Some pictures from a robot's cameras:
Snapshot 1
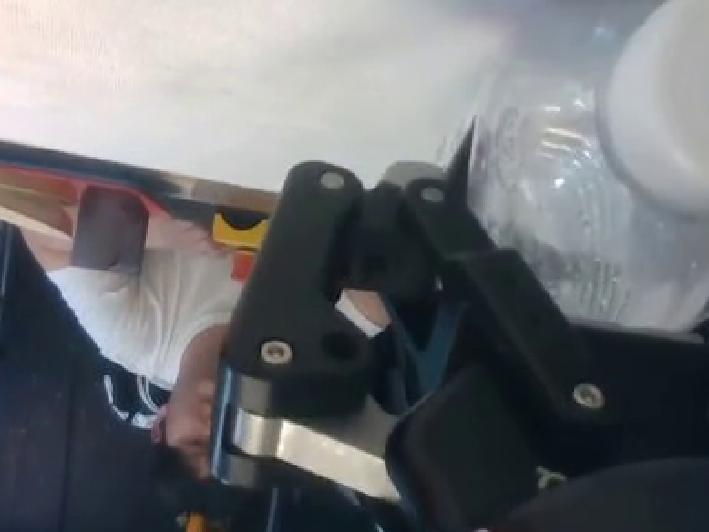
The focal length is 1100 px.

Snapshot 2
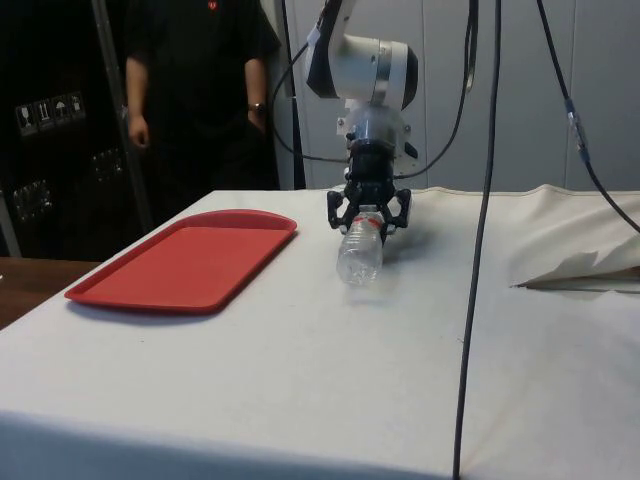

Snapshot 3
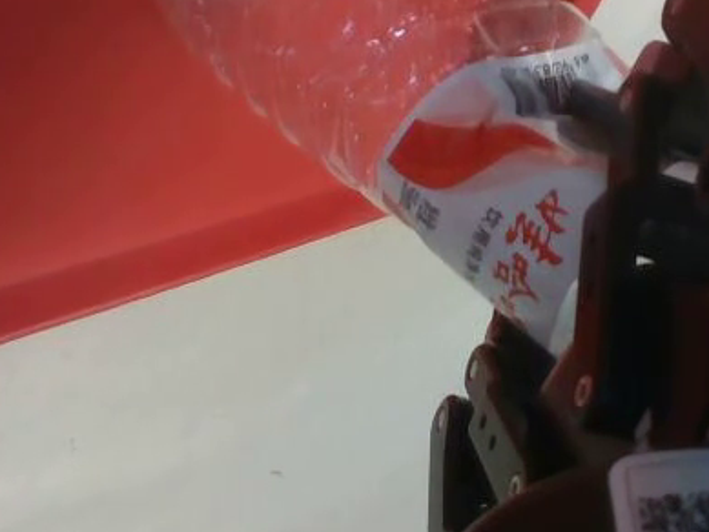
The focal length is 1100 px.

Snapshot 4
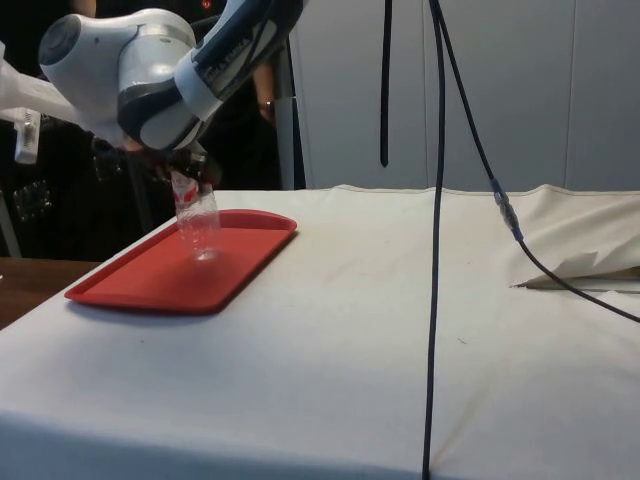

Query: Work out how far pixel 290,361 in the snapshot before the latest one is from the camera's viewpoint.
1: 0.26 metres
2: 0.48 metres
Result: 2
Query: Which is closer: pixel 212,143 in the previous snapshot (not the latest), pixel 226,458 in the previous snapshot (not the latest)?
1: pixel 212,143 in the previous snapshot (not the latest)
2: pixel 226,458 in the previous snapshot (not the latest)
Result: 1
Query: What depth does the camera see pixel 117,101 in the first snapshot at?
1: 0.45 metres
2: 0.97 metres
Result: 1
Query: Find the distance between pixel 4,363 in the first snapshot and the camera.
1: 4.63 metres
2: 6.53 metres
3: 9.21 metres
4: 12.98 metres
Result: 1
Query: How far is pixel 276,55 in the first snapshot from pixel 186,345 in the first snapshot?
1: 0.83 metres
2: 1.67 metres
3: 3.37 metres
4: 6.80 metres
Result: 2
